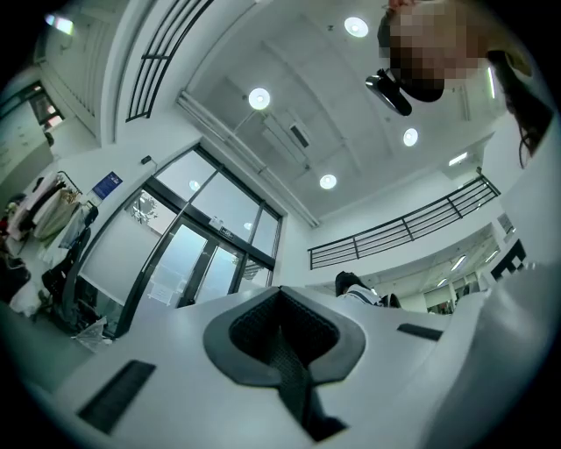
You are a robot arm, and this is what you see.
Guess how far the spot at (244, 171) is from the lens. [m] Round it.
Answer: Estimated at 3.52m.
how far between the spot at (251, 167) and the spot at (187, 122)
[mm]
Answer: Roughly 2129mm in a straight line.
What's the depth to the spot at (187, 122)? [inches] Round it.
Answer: Roughly 97in from the viewpoint.
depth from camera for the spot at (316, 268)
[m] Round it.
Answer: That's 4.06m.
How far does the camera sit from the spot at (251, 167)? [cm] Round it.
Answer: I'd say 369cm.
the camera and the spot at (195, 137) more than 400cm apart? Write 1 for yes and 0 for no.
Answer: 0
